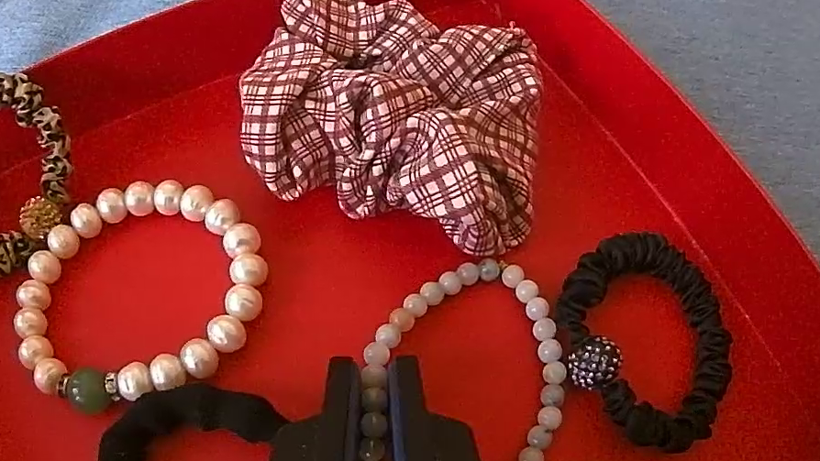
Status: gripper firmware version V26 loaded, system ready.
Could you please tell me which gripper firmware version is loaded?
Version V26

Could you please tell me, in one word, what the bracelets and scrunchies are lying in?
Tray

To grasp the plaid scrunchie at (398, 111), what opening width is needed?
My estimate is 3.3 in.

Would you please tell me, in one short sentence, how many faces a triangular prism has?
A triangular prism has five faces.

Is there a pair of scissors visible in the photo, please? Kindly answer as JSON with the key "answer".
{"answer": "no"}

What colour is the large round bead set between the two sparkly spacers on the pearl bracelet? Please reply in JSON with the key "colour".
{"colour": "green"}

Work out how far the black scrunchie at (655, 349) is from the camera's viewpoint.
I'd estimate 5.3 in.

